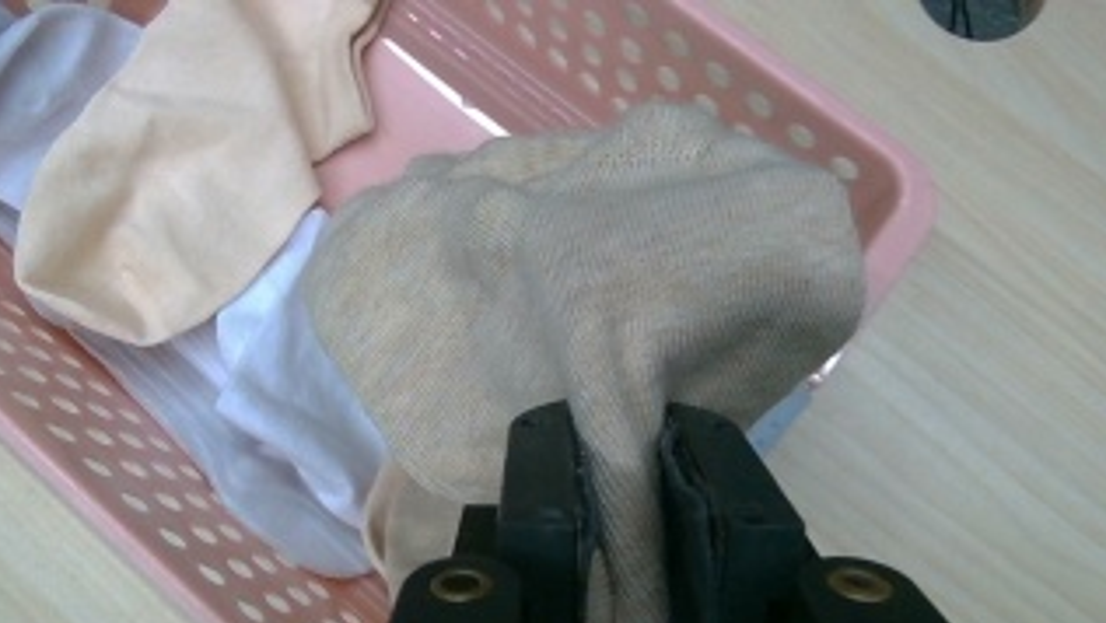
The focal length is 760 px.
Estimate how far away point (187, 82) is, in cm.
26.8
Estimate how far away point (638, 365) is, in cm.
10.4
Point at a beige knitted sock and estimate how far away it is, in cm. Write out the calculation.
Position in the image: (173, 183)
Opposite edges: (112, 78), (297, 222)
Size in the image = √((297 - 112)² + (222 - 78)²) = 234 px
Real size ≈ 8.0 cm
Depth = focal length × real size / size in the image = 760 × 8.0 / 234 = 26.0 cm
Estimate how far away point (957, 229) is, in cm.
27.9
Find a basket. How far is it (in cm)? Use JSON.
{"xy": [484, 64], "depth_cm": 29.0}
